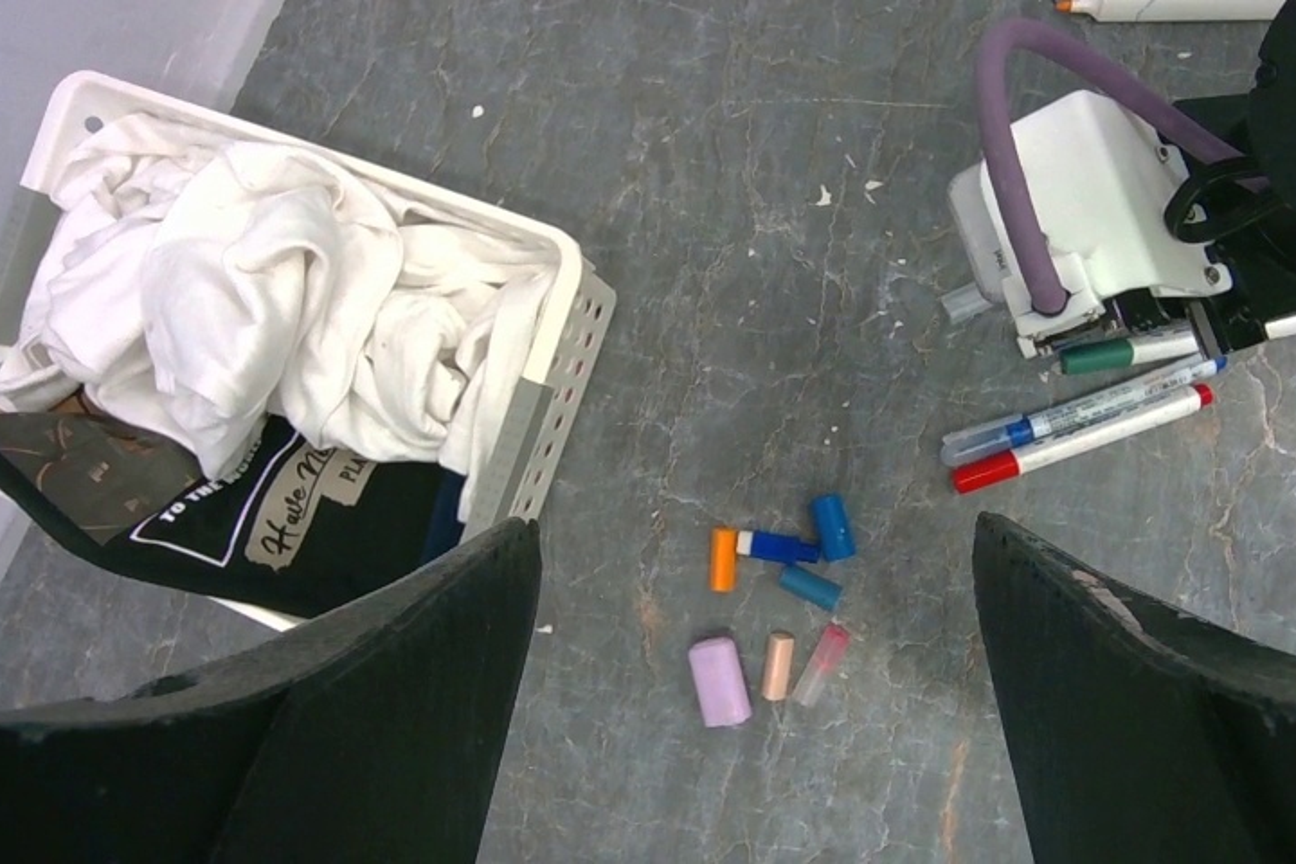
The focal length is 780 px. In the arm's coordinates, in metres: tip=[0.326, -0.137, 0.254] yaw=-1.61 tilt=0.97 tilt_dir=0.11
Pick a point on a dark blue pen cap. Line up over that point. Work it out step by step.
Dark blue pen cap: at (837, 548)
Spot straight below the gripper: (861, 505)
Gap right in the picture: about -0.010 m
Gap up in the picture: about -0.020 m
Picture right, in the arm's axes = (cos(yaw), sin(yaw)) = (cos(-1.61), sin(-1.61)) = (-0.039, -0.999)
Picture up, in the arm's axes = (-sin(yaw), cos(yaw)) = (0.999, -0.039)
Move = gap right * picture right + gap up * picture up = -0.010 * (-0.039, -0.999) + (-0.020) * (0.999, -0.039) = (-0.020, 0.011) m
Goal = tip + move = (0.326, -0.137) + (-0.020, 0.011) = (0.306, -0.126) m
Distance to move = sqrt((-0.020)^2 + 0.011^2) = 0.023 m
Lined up already (within 0.02 m)? 0.023 >= 0.02, so no
